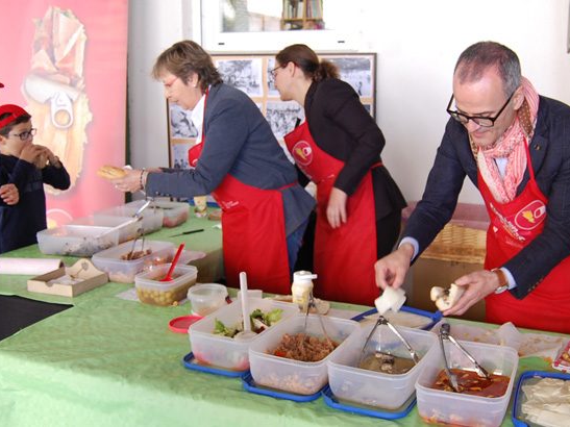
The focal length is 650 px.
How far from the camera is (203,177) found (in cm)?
248

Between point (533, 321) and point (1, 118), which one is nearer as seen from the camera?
point (533, 321)

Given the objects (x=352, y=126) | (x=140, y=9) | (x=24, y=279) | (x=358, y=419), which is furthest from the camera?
(x=140, y=9)

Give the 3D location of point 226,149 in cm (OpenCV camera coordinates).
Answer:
(-22, -25, 248)

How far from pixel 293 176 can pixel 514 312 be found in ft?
3.67

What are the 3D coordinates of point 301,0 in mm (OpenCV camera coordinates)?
(101, -1281, 3882)

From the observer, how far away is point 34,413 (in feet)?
5.64

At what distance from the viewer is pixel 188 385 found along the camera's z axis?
5.07 ft

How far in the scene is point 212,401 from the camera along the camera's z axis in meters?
1.47

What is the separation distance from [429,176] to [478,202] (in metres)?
1.56

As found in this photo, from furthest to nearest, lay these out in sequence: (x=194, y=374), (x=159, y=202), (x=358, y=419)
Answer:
(x=159, y=202) → (x=194, y=374) → (x=358, y=419)

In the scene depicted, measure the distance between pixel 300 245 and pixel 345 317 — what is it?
908mm

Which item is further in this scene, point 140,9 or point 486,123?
point 140,9

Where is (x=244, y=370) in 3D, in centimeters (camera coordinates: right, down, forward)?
(-10, 39, 161)

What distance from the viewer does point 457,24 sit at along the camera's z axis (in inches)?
137

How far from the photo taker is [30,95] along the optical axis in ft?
14.3

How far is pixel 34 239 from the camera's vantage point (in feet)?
11.0

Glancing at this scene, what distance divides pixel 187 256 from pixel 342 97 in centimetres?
98

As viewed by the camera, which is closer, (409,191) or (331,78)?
(331,78)

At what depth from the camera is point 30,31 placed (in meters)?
4.34

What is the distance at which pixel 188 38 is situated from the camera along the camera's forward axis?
4.22 meters

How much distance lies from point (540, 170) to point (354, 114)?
3.85 feet

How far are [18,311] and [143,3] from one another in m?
2.66
